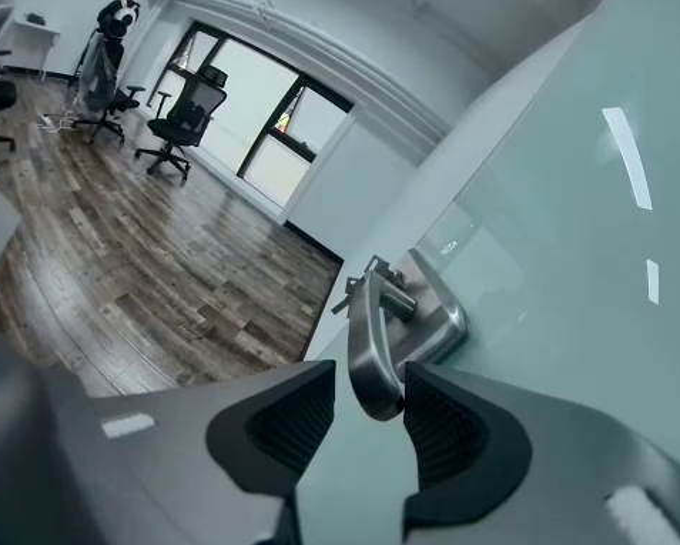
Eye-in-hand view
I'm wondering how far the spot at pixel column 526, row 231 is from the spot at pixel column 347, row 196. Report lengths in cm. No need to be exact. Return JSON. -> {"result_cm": 232}
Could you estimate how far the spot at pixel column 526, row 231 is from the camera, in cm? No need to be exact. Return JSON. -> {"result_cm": 14}
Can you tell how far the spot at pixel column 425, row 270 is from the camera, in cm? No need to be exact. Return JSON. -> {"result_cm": 20}
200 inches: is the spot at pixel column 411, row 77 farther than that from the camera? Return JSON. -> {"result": false}
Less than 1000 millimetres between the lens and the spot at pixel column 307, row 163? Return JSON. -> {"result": false}
